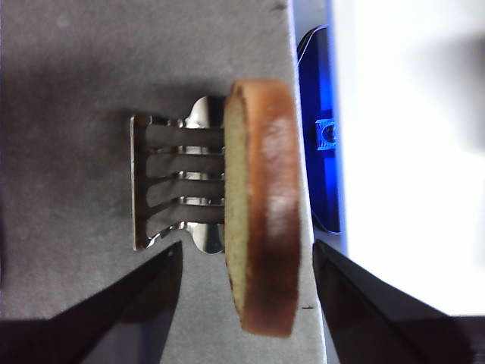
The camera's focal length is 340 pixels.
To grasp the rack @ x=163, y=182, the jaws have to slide left.
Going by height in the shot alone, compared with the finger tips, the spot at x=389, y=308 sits lower.
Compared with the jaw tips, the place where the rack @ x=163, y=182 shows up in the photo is higher.
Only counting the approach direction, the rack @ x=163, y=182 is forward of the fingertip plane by 0.11 metres.
